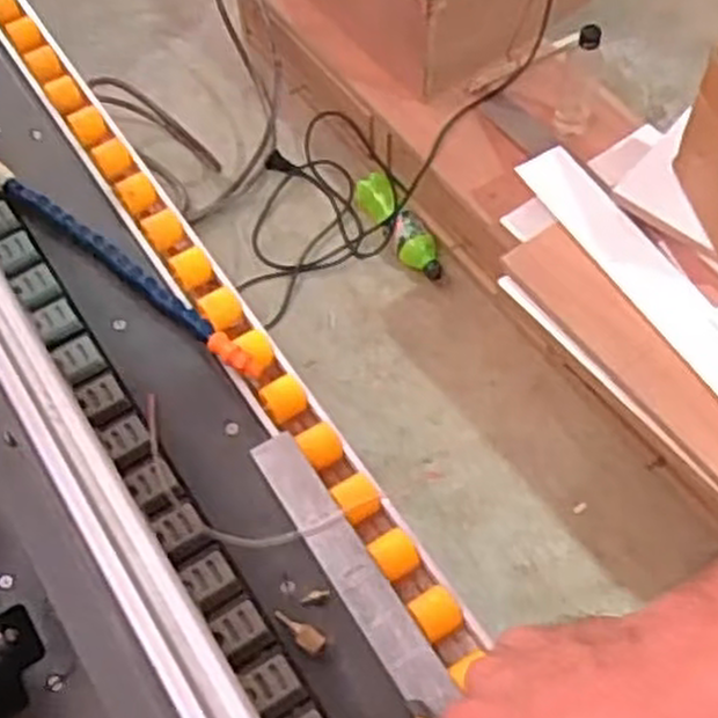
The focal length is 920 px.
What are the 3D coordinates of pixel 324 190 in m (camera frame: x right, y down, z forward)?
(-0.063, -0.309, 1.694)

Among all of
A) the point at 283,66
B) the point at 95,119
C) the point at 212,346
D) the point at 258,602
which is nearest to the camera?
the point at 258,602

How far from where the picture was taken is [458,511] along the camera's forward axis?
1.386m

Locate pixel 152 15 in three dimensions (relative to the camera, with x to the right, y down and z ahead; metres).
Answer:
(-0.440, -0.730, 1.967)

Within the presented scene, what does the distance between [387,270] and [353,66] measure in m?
0.352

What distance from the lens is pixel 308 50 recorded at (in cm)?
165.8

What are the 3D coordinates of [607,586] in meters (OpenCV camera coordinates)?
(0.353, 0.324, 1.308)

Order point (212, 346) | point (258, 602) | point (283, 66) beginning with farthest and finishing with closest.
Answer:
point (283, 66) > point (212, 346) > point (258, 602)

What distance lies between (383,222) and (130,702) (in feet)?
4.121

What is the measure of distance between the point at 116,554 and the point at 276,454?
18.2 centimetres

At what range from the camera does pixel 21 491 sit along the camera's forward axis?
0.465 metres

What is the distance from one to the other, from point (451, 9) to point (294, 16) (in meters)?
0.344

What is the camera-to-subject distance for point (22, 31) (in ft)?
2.681

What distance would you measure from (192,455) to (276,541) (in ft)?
0.278

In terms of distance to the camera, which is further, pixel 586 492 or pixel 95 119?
pixel 586 492

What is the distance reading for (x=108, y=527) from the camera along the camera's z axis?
0.446 metres

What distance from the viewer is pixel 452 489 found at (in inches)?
55.29

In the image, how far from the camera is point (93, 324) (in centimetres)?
66.0

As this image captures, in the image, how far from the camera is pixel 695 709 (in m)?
0.308

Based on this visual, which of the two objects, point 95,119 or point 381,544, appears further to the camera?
point 95,119

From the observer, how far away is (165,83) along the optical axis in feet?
5.824

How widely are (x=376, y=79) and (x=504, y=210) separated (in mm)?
324

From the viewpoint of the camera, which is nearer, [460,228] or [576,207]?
[576,207]
